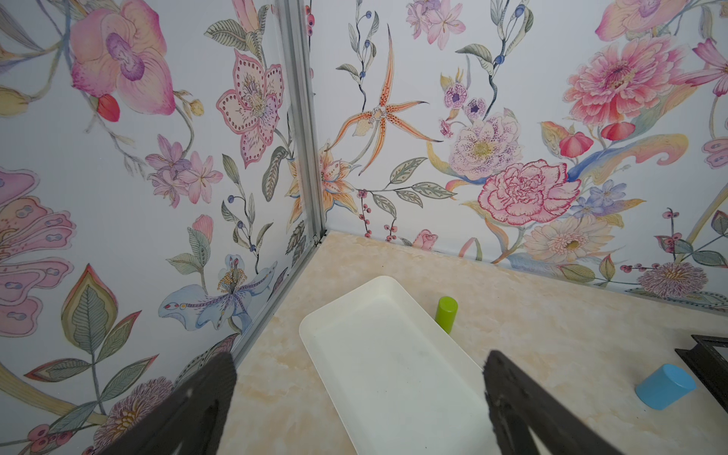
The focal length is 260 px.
How far do the arm's fingertips sit from the white tray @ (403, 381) in m?
0.327

In the left-right direction, how far is the small green cylinder from the fingers in m? Use signs: + is left.
-0.134

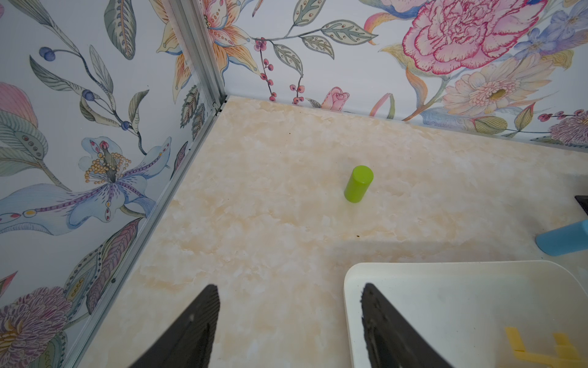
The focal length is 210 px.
How far do the arm's fingertips sit from the white rectangular plastic tray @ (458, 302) in m?
0.283

In the left-right direction, how far is the small green cylinder from the fingers in m? Positive means left.
-0.100

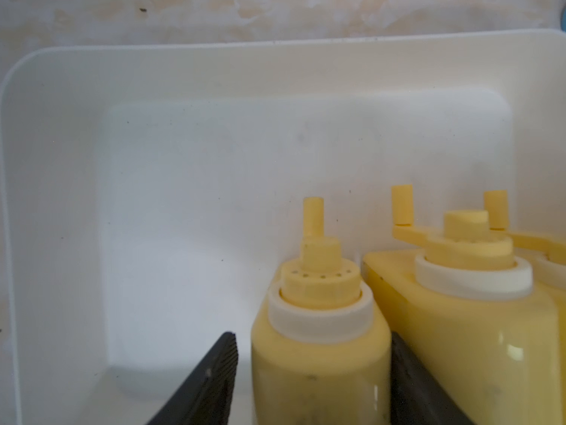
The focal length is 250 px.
How far do the arm's fingertips sit from the white rectangular plastic tray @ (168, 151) in m?
0.128

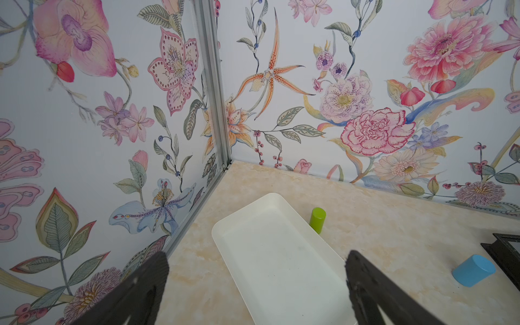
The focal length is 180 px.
How far do the arm's fingertips sit from the white tray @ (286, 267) in m?
0.321

